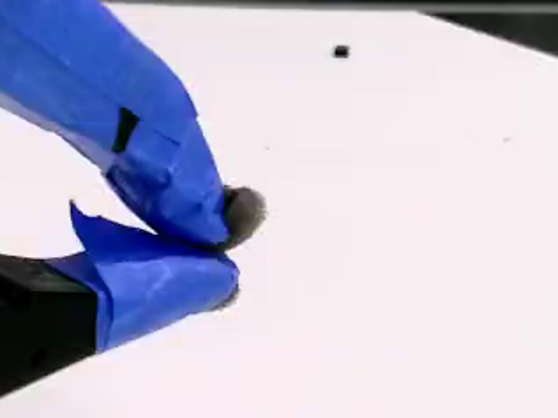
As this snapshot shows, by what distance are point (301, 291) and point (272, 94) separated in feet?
1.238

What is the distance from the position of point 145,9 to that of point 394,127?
63.4cm

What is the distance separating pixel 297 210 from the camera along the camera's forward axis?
36.8 cm

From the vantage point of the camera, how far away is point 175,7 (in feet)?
3.602

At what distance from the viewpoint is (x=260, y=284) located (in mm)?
285

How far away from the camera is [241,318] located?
10.14 inches

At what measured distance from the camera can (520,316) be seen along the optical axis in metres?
0.271

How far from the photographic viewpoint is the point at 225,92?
2.046 feet

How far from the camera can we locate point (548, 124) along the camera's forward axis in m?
0.593

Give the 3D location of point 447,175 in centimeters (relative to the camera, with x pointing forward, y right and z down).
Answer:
(44.6, 9.9, -2.1)

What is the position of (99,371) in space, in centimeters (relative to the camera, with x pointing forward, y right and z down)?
(22.0, -5.2, 5.3)

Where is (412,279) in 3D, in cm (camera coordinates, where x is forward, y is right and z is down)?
(29.9, 5.3, 3.1)

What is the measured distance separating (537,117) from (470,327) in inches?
15.88

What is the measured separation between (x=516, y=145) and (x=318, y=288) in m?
0.291

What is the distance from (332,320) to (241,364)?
0.147 feet

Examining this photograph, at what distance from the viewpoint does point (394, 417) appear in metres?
0.206

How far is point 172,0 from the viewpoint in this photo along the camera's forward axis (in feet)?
3.530
